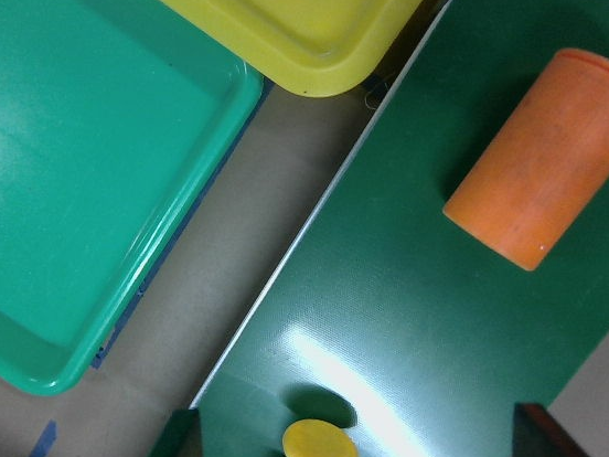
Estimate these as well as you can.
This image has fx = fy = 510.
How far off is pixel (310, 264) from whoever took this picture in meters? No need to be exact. 0.25
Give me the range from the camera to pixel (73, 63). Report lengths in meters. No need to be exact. 0.30
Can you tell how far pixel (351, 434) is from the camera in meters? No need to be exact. 0.26
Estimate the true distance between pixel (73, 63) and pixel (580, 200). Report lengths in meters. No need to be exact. 0.28
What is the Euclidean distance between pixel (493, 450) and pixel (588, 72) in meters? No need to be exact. 0.19
